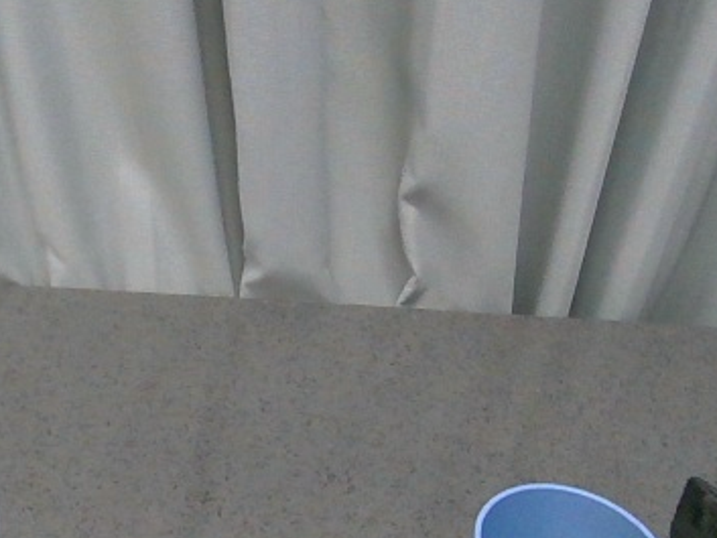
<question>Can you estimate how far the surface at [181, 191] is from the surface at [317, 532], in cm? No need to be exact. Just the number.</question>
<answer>30</answer>
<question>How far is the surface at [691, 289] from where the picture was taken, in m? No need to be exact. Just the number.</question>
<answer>0.77</answer>
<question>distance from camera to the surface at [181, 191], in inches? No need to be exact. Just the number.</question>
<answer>25</answer>
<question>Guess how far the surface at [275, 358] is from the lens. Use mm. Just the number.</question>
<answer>623</answer>
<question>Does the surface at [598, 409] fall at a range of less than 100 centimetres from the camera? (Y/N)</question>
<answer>Y</answer>
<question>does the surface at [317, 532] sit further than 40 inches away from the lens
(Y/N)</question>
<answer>N</answer>
